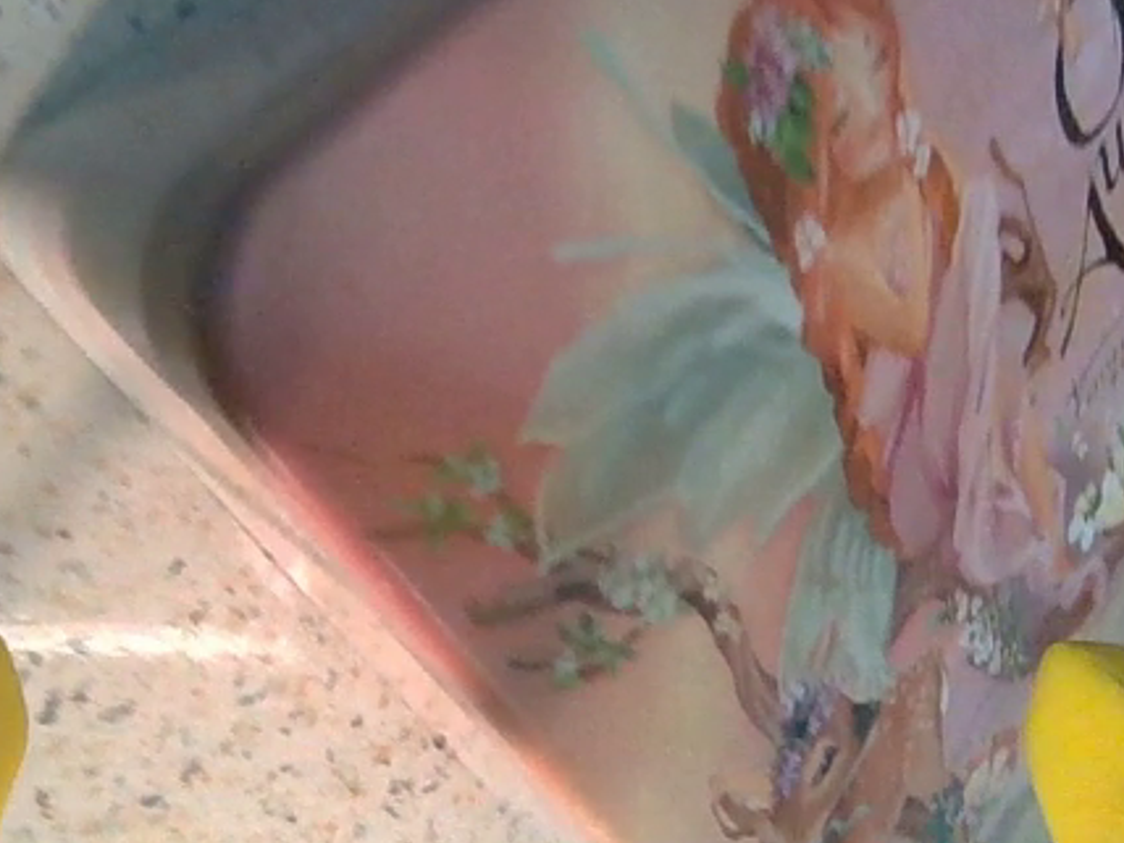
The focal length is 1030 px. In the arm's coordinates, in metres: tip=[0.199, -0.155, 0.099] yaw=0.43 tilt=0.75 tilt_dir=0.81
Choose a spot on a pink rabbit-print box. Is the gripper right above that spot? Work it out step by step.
Pink rabbit-print box: pixel (749, 334)
Where the gripper would land: (483, 664)
Offset right in the picture ~ 0.035 m
Offset up in the picture ~ 0.027 m
Picture right, in the arm's axes = (cos(yaw), sin(yaw)) = (cos(0.43), sin(0.43)) = (0.909, 0.417)
Picture up, in the arm's axes = (-sin(yaw), cos(yaw)) = (-0.417, 0.909)
Move = offset right * picture right + offset up * picture up = 0.035 * (0.909, 0.417) + 0.027 * (-0.417, 0.909) = (0.021, 0.039) m
Goal = tip + move = (0.199, -0.155) + (0.021, 0.039) = (0.220, -0.116) m
Distance to move = sqrt(0.021**2 + 0.039**2) = 0.044 m
Lined up (within 0.02 m)? 0.044 >= 0.02, so no
